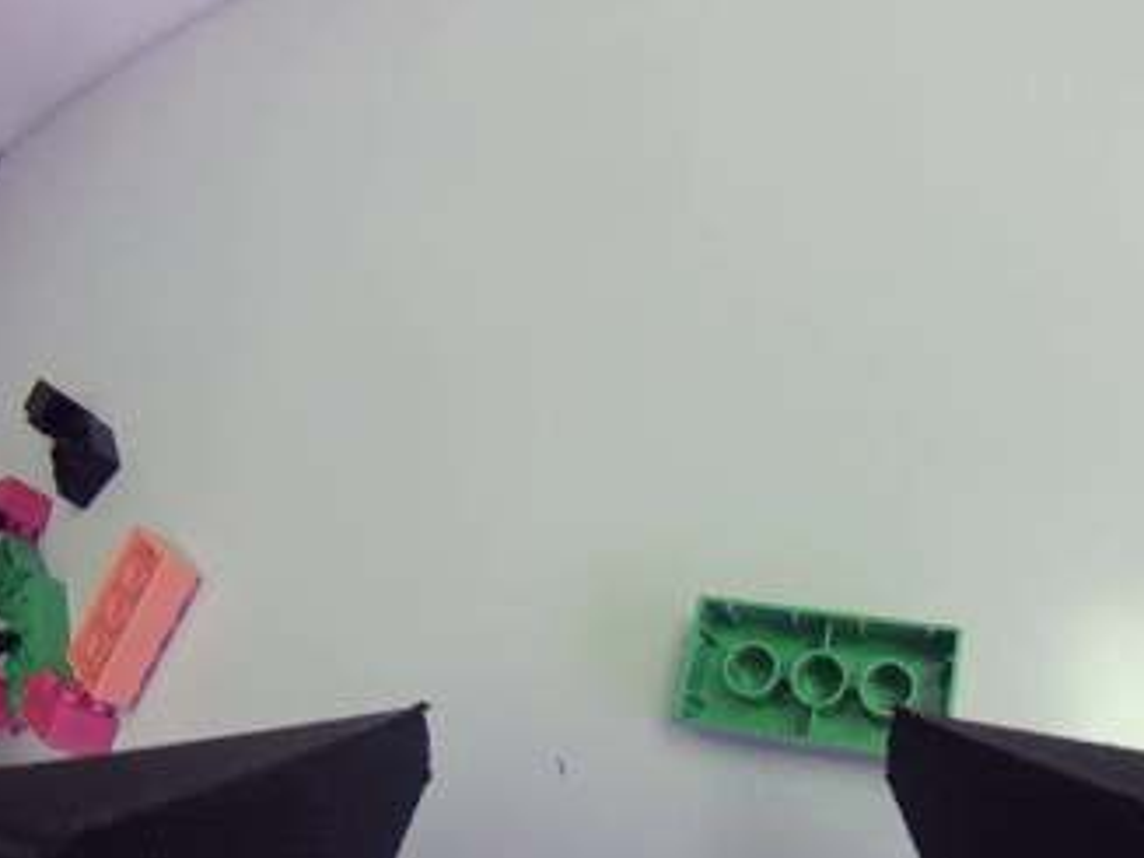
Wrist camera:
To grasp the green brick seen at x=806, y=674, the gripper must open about 0.031 metres.
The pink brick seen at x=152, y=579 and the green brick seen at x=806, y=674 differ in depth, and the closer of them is the green brick.
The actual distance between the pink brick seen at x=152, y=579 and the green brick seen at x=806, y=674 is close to 0.229 metres.
